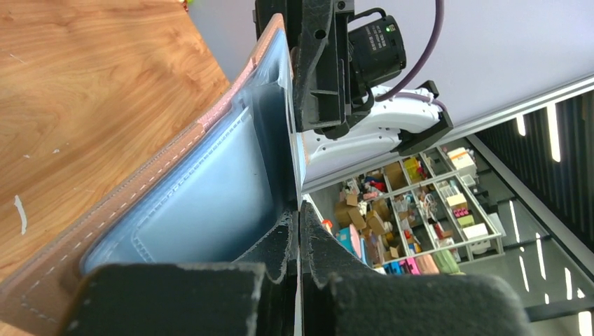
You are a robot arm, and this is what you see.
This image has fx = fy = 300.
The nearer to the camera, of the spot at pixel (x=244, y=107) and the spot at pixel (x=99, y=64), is the spot at pixel (x=244, y=107).
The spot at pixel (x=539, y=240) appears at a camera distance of 4.06 metres.
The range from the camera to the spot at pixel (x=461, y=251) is 4.24 metres.
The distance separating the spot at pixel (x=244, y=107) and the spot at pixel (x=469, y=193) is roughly 5.01 metres.
